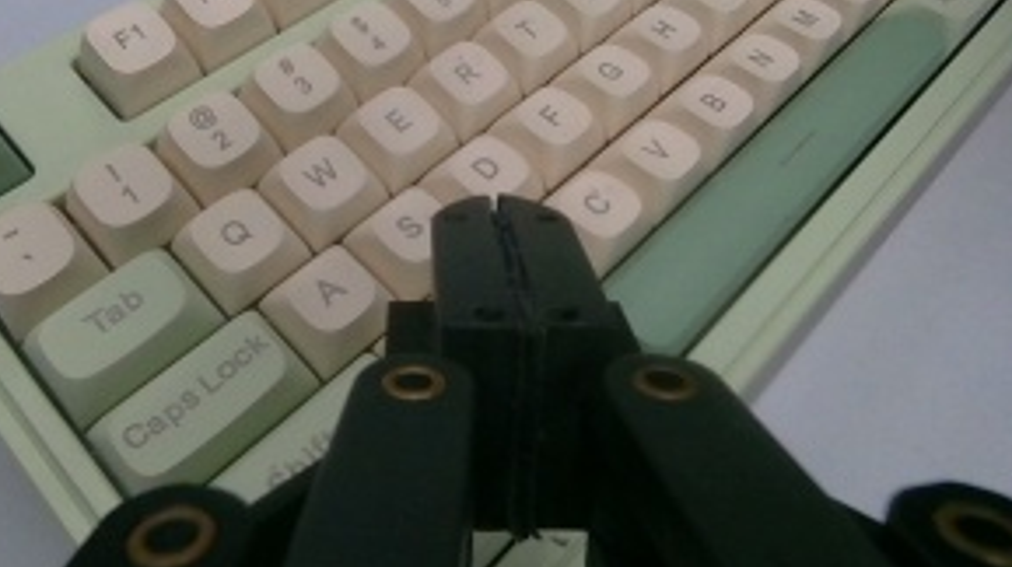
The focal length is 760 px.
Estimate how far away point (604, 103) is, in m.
0.153
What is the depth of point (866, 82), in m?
0.162
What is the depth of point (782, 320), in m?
0.137
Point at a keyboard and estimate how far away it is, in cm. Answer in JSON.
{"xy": [667, 15], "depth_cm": 16.8}
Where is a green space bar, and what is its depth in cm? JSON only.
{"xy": [677, 278], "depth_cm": 13.4}
